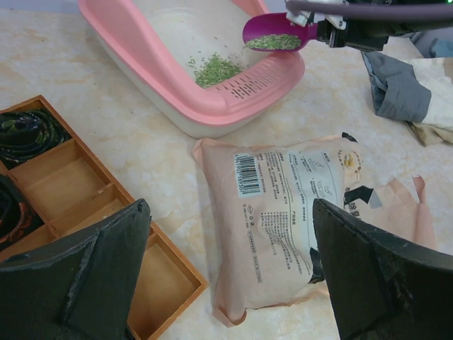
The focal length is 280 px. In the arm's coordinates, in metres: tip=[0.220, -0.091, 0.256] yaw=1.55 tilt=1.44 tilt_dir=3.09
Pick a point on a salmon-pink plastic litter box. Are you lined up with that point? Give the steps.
Salmon-pink plastic litter box: pixel (151, 37)
Going straight down, the gripper lands at: (194, 279)
Error right in the image ≈ -0.090 m
Error up in the image ≈ 0.286 m
Image right, in the arm's axes = (cos(yaw), sin(yaw)) = (cos(1.55), sin(1.55)) = (0.021, 1.000)
Image up, in the arm's axes = (-sin(yaw), cos(yaw)) = (-1.000, 0.021)
Move = error right * image right + error up * image up = -0.090 * (0.021, 1.000) + 0.286 * (-1.000, 0.021) = (-0.288, -0.084) m
Goal = tip + move = (0.220, -0.091) + (-0.288, -0.084) = (-0.068, -0.175) m
Distance to move = sqrt((-0.288)^2 + (-0.084)^2) = 0.300 m
Lined up (within 0.02 m)? 0.300 >= 0.02, so no
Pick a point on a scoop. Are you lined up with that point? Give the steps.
Scoop: pixel (270, 24)
Going straight down, the gripper lands at: (194, 279)
Error right in the image ≈ 0.084 m
Error up in the image ≈ 0.379 m
Image right, in the arm's axes = (cos(yaw), sin(yaw)) = (cos(1.55), sin(1.55)) = (0.021, 1.000)
Image up, in the arm's axes = (-sin(yaw), cos(yaw)) = (-1.000, 0.021)
Move = error right * image right + error up * image up = 0.084 * (0.021, 1.000) + 0.379 * (-1.000, 0.021) = (-0.377, 0.092) m
Goal = tip + move = (0.220, -0.091) + (-0.377, 0.092) = (-0.157, 0.001) m
Distance to move = sqrt((-0.377)^2 + 0.092^2) = 0.388 m
Lined up (within 0.02 m)? 0.388 >= 0.02, so no
